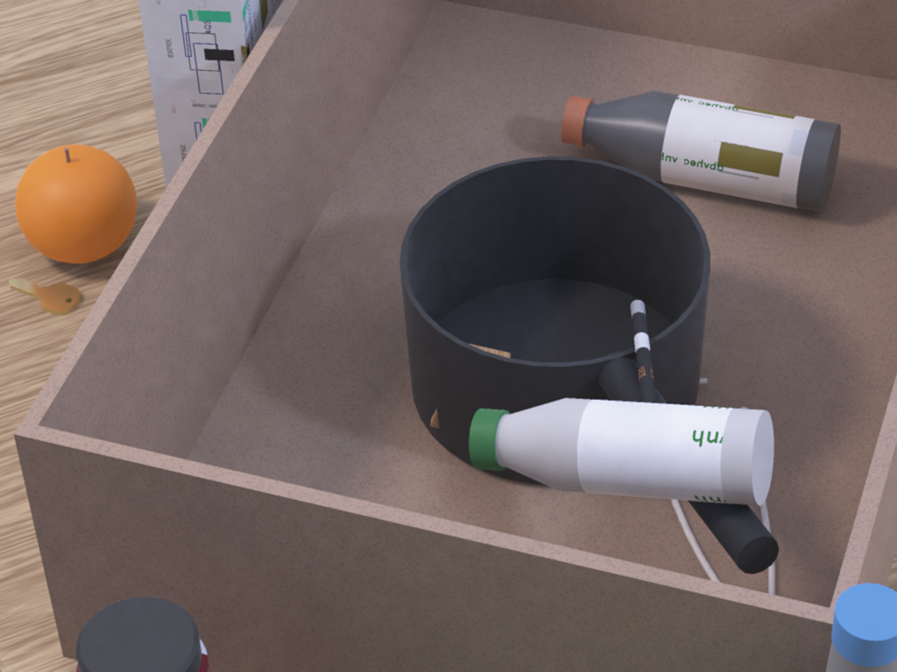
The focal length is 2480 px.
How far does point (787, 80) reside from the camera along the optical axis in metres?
1.616

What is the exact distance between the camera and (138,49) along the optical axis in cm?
166.5

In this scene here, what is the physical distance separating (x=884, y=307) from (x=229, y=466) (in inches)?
15.64

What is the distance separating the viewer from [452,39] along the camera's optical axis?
165.7cm

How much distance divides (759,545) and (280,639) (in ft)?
0.791

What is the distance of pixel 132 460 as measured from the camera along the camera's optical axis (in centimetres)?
116.3

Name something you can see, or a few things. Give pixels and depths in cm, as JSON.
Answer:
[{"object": "pen", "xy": [643, 352], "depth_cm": 128.7}, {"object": "bottle", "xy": [711, 145], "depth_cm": 150.0}]

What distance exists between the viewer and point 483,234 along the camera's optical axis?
1.439 metres

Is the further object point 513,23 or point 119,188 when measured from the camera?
point 513,23

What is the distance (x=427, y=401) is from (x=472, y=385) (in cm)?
5.7

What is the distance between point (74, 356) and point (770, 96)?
577mm

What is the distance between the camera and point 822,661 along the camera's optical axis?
1100 mm

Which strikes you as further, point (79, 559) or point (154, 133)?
point (154, 133)

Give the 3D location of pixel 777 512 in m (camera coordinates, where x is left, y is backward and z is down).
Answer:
(-0.179, -1.349, 0.096)

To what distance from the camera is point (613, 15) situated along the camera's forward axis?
1.650m

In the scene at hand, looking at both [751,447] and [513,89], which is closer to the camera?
[751,447]

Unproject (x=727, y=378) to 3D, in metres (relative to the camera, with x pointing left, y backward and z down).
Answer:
(-0.160, -1.423, 0.024)

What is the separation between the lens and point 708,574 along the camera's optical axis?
51.82 inches
